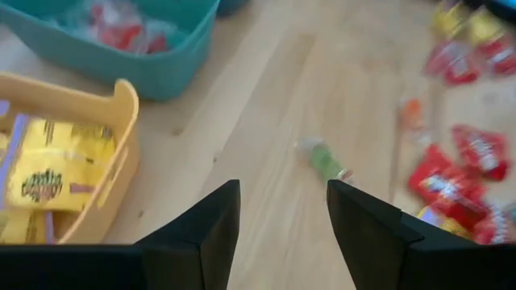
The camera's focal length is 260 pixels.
Should the robot shift its gripper right or left to make more space between the gripper and the yellow bin near (x=38, y=97)? Answer in JSON.
Answer:
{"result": "right"}
Answer with one object name: which is farther from the gripper's fingertips, the darker teal bin near (x=160, y=73) or the red packet near (x=480, y=144)? Answer in JSON.
Answer:
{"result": "red packet"}
To reach the yellow candy packet near (x=60, y=151), does the darker teal bin near (x=160, y=73) need to go left or right, judging by the image? Answer in JSON.
Answer:
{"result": "left"}
With the darker teal bin near (x=160, y=73) as the reference, is the yellow candy packet near (x=60, y=151) down or up on screen? Answer in JSON.
Answer:
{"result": "down"}
If the red packet near (x=480, y=144) were pushed to the yellow candy packet near (x=60, y=151), would it move closer to the viewer or farther from the viewer? Answer in JSON.
Answer:
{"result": "closer"}
Is 7 centimetres forward too short, in the sense that the gripper's fingertips would stop short of the yellow bin near (x=38, y=97)? Answer in JSON.
Answer:
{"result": true}
If someone slid the yellow candy packet near (x=60, y=151) over to the yellow bin near (x=38, y=97), would it travel up or down in the frame? Answer in JSON.
Answer:
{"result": "up"}
